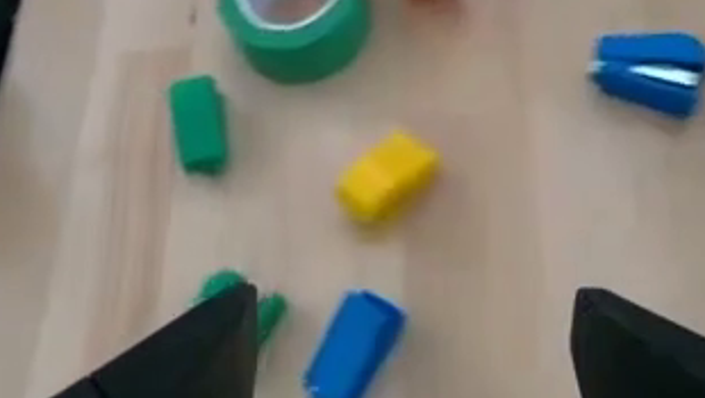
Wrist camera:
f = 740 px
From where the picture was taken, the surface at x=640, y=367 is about 3.3 inches away.
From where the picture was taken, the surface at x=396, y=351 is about 10.0 inches away.
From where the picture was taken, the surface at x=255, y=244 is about 11.0 inches away.
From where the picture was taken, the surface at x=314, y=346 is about 10.2 inches away.
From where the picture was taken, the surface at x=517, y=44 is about 11.5 inches away.
